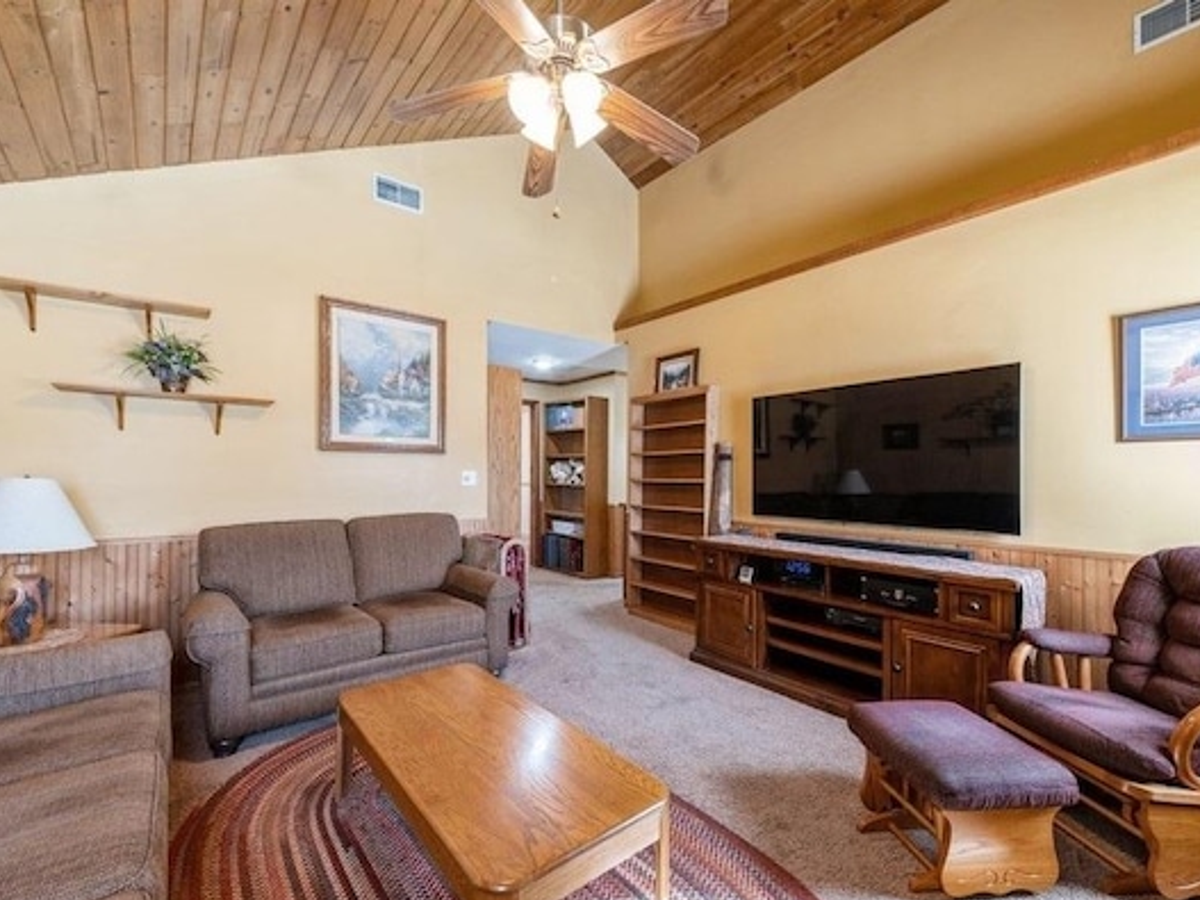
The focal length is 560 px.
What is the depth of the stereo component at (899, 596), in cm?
258.1
